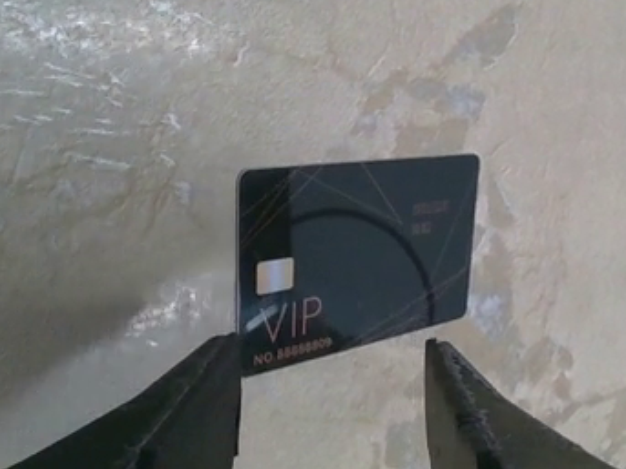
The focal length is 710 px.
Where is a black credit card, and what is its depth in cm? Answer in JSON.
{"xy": [351, 250], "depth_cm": 19.6}
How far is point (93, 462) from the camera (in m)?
0.08
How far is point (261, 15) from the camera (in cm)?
16.4
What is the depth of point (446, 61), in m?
0.20
